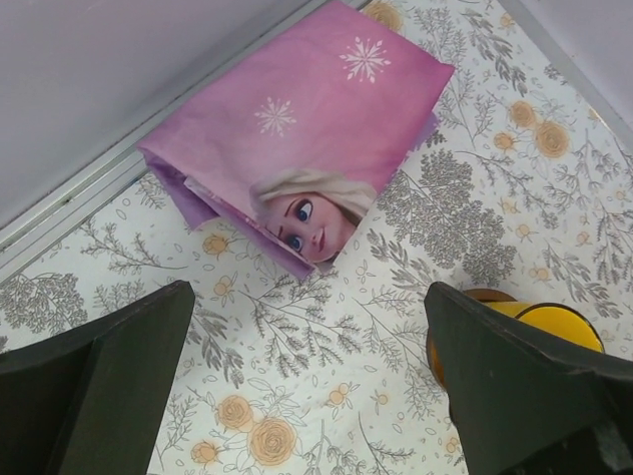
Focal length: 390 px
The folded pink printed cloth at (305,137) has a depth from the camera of 0.331m.
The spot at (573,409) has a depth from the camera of 0.067m.
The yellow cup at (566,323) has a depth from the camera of 0.280m.
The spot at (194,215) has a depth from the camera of 0.332m.
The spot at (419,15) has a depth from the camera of 0.397m.
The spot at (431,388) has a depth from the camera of 0.351m.
